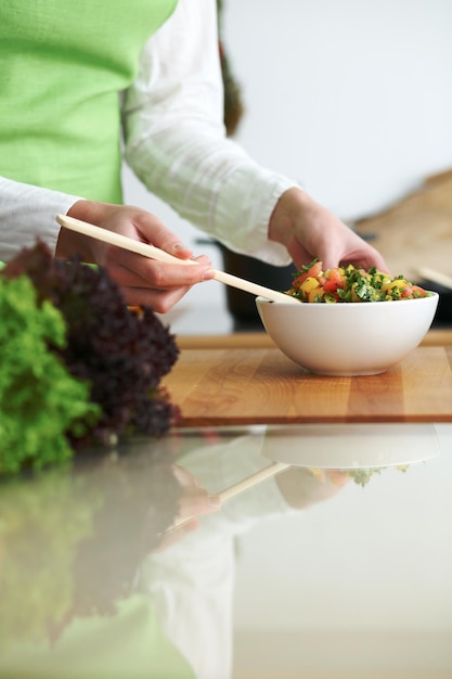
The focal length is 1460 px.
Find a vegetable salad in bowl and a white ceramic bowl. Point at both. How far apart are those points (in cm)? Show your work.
Vegetable salad in bowl: pixel (350, 285), depth ≈ 132.0 cm
White ceramic bowl: pixel (347, 332), depth ≈ 129.2 cm
Difference in the image plane ≈ 4.3 cm
Depth difference = 132.0 - 129.2 = 2.8 cm
Distance = √(difference in the image plane² + depth difference²) = √(4.3² + 2.8²) = 5.1 cm
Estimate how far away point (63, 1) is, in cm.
152.0
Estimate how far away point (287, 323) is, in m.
1.31
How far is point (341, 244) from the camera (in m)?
1.44
